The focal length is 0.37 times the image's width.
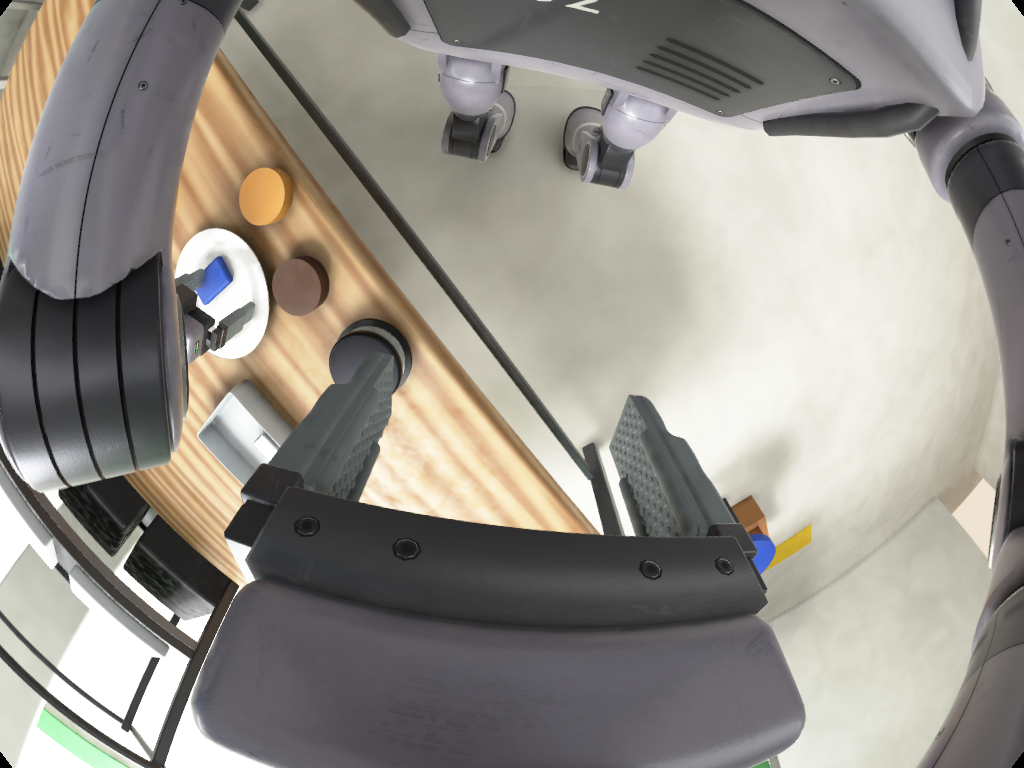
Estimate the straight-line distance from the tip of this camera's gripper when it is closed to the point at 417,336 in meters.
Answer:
0.36

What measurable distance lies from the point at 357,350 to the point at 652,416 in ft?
1.29

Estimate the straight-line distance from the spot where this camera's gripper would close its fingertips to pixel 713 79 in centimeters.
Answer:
23.1

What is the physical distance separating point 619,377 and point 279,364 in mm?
1235

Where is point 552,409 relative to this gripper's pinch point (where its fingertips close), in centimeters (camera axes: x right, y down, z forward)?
(16.5, 9.4, 136.8)

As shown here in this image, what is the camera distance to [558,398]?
149.9cm

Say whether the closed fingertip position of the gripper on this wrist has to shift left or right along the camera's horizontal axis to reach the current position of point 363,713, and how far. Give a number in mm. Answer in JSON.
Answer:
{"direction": "left", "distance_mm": 16}

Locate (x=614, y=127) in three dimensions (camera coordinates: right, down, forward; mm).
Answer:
(182, -456, 552)

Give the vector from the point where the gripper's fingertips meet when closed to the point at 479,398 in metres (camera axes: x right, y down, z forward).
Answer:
(-0.045, 0.012, 0.387)

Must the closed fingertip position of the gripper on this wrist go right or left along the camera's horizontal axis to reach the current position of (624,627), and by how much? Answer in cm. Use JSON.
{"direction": "right", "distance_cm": 2.0}

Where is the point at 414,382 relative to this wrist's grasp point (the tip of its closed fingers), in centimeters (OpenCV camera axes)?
(-13.3, -1.1, 35.8)

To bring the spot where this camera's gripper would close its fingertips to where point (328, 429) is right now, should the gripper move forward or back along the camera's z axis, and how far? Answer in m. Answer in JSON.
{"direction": "back", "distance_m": 0.060}

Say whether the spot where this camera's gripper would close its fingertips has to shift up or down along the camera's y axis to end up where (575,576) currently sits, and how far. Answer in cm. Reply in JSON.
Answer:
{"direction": "down", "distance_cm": 2.4}

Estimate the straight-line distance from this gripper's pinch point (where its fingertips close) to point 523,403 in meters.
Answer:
1.36

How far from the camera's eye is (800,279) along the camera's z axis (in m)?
1.25

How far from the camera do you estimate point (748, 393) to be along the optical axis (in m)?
1.50

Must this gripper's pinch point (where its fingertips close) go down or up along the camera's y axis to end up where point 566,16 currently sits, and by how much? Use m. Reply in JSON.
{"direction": "up", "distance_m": 0.204}

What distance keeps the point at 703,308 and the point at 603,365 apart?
1.513 feet

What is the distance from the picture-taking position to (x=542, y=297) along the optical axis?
4.307ft

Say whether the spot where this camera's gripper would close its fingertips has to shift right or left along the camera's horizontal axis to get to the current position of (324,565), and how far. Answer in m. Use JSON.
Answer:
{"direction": "left", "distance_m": 0.028}
